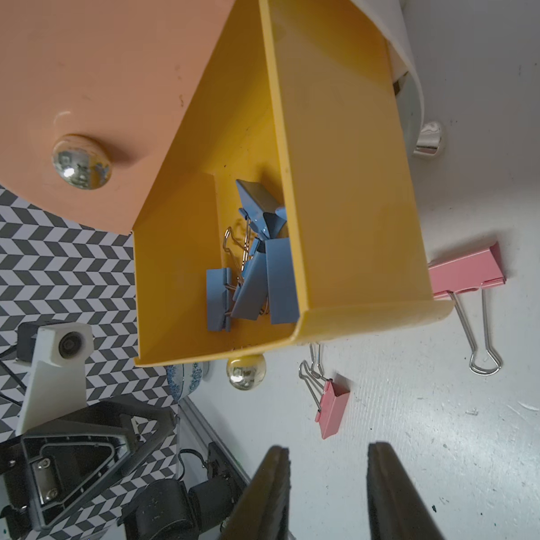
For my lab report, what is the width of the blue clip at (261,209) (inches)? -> ~0.9 in
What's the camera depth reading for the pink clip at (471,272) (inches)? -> ~7.7 in
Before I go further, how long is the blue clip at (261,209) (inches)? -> ~1.8 in
